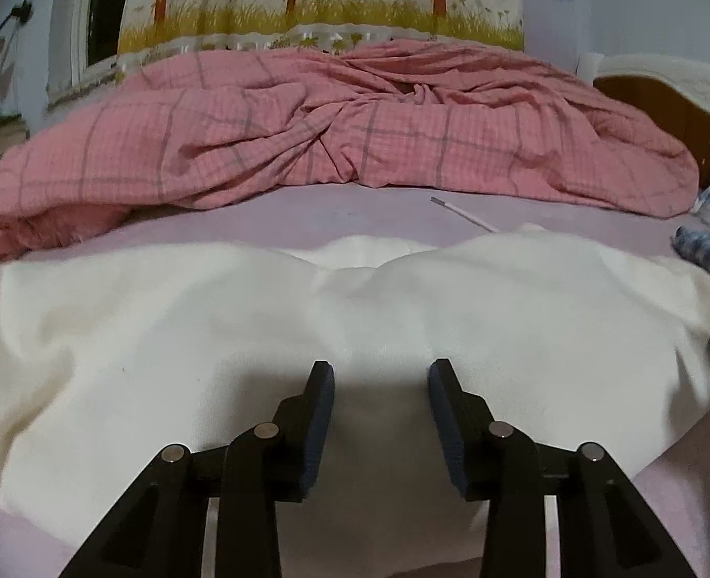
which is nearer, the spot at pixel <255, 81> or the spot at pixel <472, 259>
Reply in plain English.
Weighing the spot at pixel <255, 81> against the spot at pixel <472, 259> for camera distance, the nearer is the spot at pixel <472, 259>.
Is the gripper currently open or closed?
The gripper is open, with its two fingers held apart.
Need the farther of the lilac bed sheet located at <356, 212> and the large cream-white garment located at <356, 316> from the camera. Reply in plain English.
Ranking the lilac bed sheet located at <356, 212> and the large cream-white garment located at <356, 316> by depth, the farther comes out as the lilac bed sheet.
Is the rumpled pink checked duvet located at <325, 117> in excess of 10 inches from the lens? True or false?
true
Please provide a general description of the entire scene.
The photo shows a bed on which a large piece of cream-white fabric is spread in front of a black two-fingered gripper. A crumpled pink checked cover lies behind it, and a slender white object is visible between the two fabrics. In the background are a patterned curtain and part of a white and brown headboard.
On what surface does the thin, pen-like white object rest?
On the lilac sheet.
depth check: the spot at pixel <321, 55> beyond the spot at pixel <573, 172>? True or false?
true
